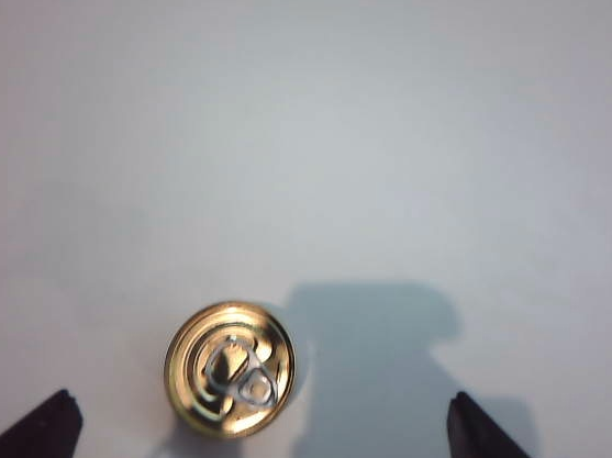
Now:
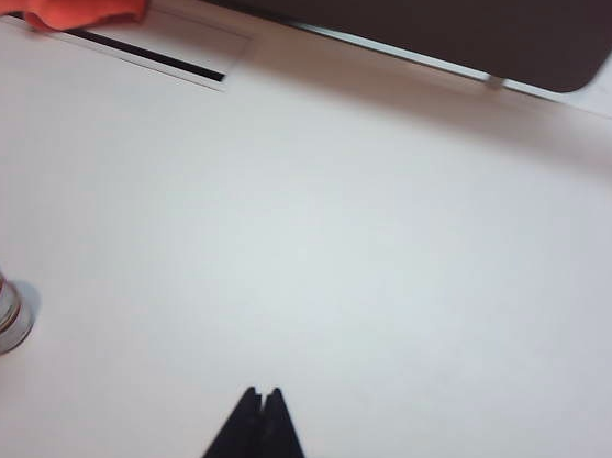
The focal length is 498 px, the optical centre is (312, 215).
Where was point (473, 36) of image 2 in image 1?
out of view
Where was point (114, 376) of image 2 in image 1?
[23, 209]
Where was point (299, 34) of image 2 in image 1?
out of view
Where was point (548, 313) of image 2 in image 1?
out of view
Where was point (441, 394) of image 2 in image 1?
[531, 280]
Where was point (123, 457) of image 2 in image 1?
[28, 327]
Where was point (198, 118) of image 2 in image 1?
out of view
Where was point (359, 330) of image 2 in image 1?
[408, 170]
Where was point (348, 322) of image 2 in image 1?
[391, 157]
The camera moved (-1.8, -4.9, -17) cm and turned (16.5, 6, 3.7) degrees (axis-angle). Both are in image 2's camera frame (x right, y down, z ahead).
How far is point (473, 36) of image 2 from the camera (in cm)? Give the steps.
In image 1: out of view, so can't triangulate
Estimated depth ≈ 58.7 cm
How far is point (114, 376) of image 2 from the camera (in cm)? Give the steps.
In image 1: (23, 209)
Lens distortion: small
Without the rotation = (23, 209) rotated by (-16.5, -6, -3.7) degrees = (-63, 384)
Disparity in x = -63 - 114 = -177 px
Pixels from centre = -63 - 312 = -375 px
Depth = (focal length × move right - pixels from centre × move ahead) / disparity = (498 × (-1.8) - (-375) × (-17)) / (-177) = (-896.4 - 6375) / (-177) = -7271.4 / (-177) = 41.1 cm
